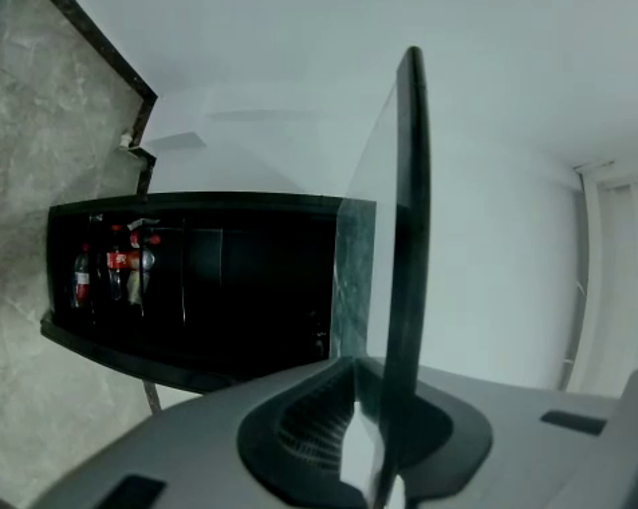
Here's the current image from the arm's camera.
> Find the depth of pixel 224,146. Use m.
Approximately 0.787 m.
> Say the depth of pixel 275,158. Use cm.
Around 77.9 cm.
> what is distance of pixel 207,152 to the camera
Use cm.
Close to 79.3 cm.
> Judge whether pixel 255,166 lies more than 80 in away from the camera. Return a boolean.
False
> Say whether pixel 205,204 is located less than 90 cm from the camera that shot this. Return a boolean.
True
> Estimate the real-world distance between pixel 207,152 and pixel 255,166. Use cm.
Close to 24.3 cm.
